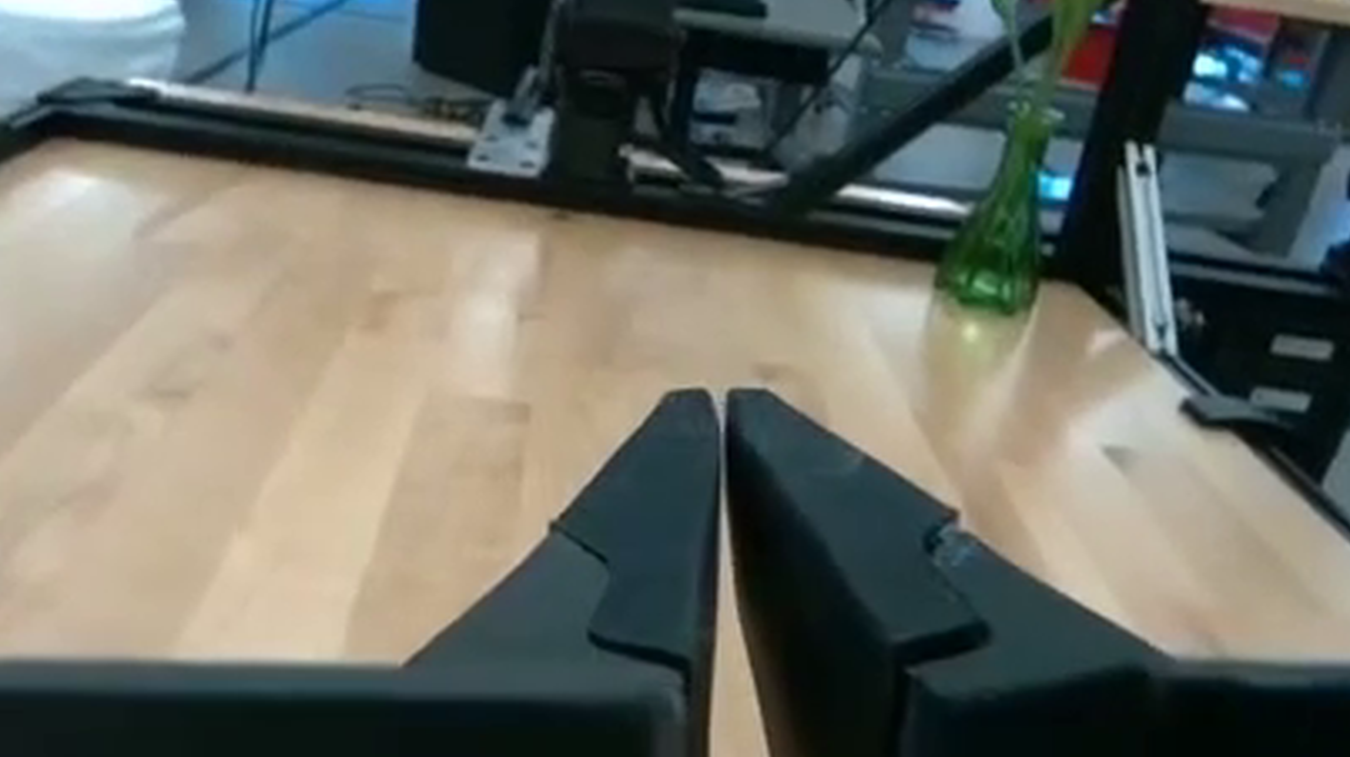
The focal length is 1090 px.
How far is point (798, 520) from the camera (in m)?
0.080
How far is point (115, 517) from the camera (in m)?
0.378
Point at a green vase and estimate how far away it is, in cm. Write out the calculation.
Location: (996, 252)
Edge pixels: (979, 307), (1044, 113)
Apparent span = √((1044 − 979)² + (307 − 113)²) = 205 px
Physical span ≈ 13.0 cm
Depth = focal length × physical span / apparent span = 1090 × 13.0 / 205 = 69.1 cm
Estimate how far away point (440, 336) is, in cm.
54.9
